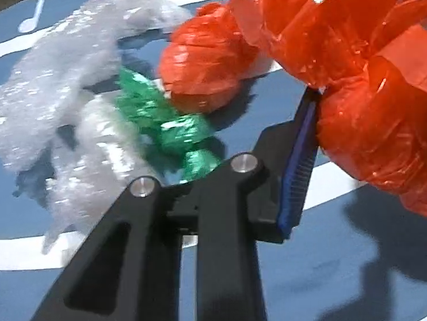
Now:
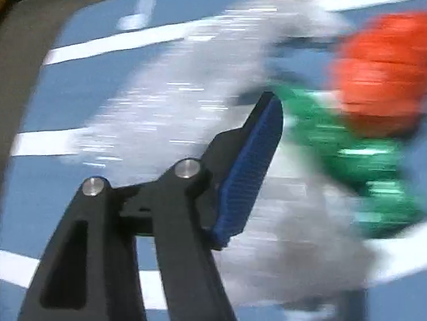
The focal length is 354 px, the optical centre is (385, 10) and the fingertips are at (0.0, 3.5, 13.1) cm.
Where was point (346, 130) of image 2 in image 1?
[164, 106]
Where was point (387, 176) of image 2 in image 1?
[198, 147]
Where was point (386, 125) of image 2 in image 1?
[195, 101]
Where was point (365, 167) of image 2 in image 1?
[179, 140]
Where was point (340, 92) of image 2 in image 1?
[162, 74]
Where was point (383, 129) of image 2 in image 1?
[195, 106]
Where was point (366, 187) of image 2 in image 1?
[185, 158]
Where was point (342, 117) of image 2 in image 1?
[165, 96]
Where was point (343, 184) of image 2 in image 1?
[164, 156]
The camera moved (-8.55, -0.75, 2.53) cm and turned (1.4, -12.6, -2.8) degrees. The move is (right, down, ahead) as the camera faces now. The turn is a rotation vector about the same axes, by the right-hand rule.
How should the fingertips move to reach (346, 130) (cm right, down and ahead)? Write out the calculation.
Match in image 1: (164, 106)
Lens distortion: too large to triangulate
Estimated depth ~ 20.8 cm
Right of the camera ~ -2.4 cm
Down from the camera ~ 7.4 cm
From the fingertips = (right, down, depth) - fingertips = (-2.4, 7.4, 20.8) - (0.0, 3.5, 13.1) = (-2.4, 3.9, 7.7) cm
Would the fingertips close on that exact spot? no
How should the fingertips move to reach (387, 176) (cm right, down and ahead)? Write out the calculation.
Match in image 1: (198, 147)
Lens distortion: too large to triangulate
Estimated depth ~ 19.4 cm
Right of the camera ~ 0.1 cm
Down from the camera ~ 9.8 cm
From the fingertips = (right, down, depth) - fingertips = (0.1, 9.8, 19.4) - (0.0, 3.5, 13.1) = (0.1, 6.3, 6.3) cm
Would the fingertips close on that exact spot? no
